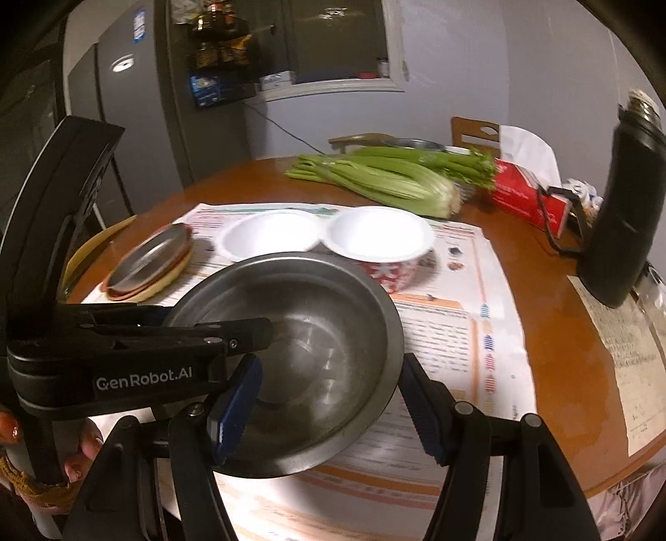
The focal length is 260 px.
1. Could you tell me how far apart the spot at pixel x=214, y=284 and the red tissue box at pixel x=525, y=196 really are? Answer in a sentence.
A string stretched from the spot at pixel x=214, y=284 to the red tissue box at pixel x=525, y=196 would measure 0.467 m.
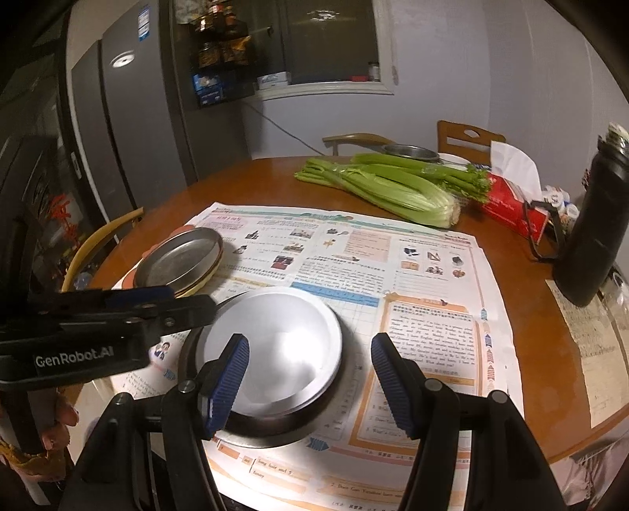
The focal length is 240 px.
2. Could you tell me how far apart the grey fridge at pixel x=130, y=138 and the spot at pixel x=341, y=188 really are? Answer in a sentence.
A string stretched from the grey fridge at pixel x=130, y=138 to the spot at pixel x=341, y=188 would measure 1.106 m.
